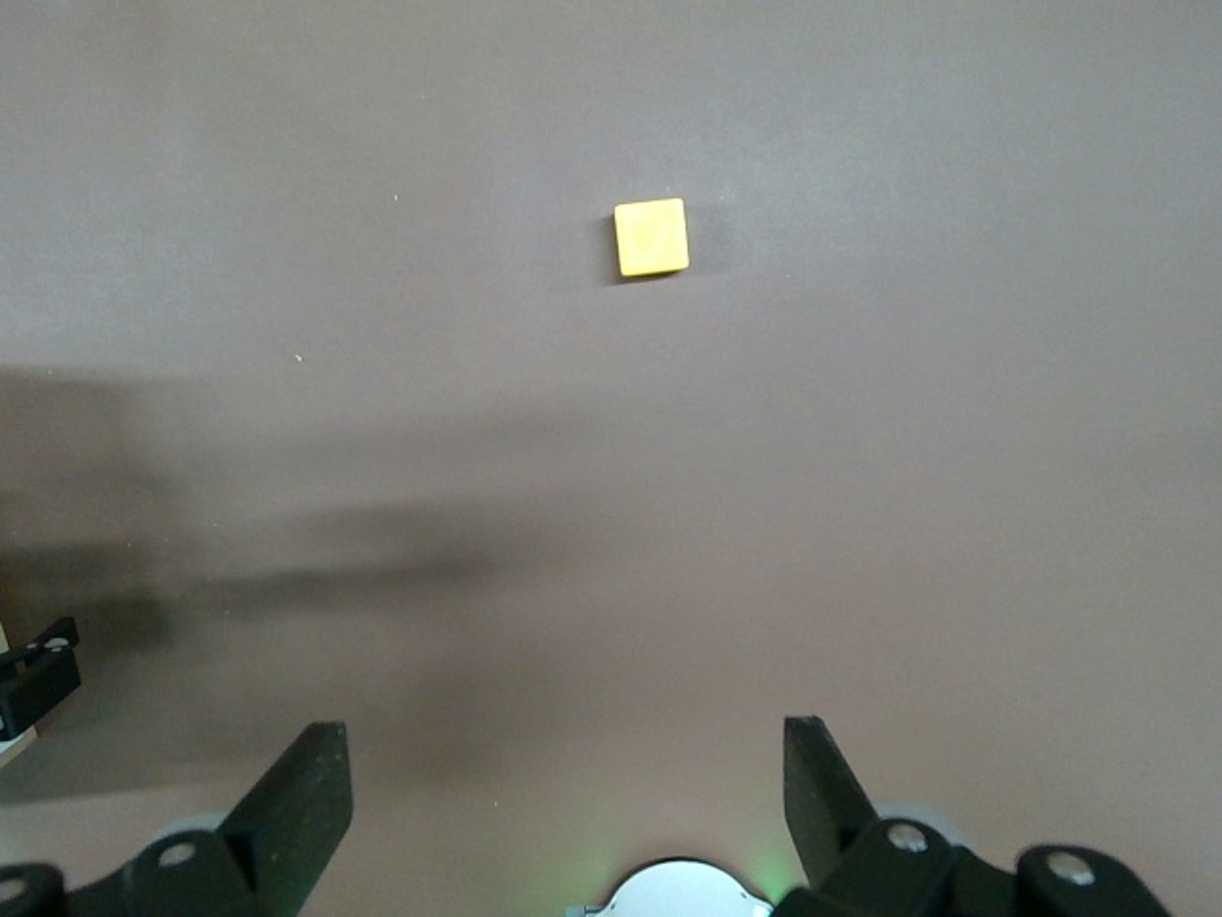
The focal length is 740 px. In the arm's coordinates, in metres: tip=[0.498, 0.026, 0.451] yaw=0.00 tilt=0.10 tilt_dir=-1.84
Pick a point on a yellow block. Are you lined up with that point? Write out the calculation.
Yellow block: pixel (650, 239)
Where the gripper would land: (610, 417)
Offset right in the picture ≈ 0.032 m
Offset up in the picture ≈ 0.137 m
Picture right, in the arm's axes = (cos(yaw), sin(yaw)) = (cos(0.00), sin(0.00)) = (1.000, 0.000)
Picture up, in the arm's axes = (-sin(yaw), cos(yaw)) = (0.000, 1.000)
Move = offset right · picture right + offset up · picture up = 0.032 · (1.000, 0.000) + 0.137 · (0.000, 1.000) = (0.032, 0.137) m
Goal = tip + move = (0.498, 0.026) + (0.032, 0.137) = (0.530, 0.163) m
Length of the move = √(0.032² + 0.137²) = 0.141 m
Lined up (within 0.02 m)? 0.141 ≥ 0.02, so no
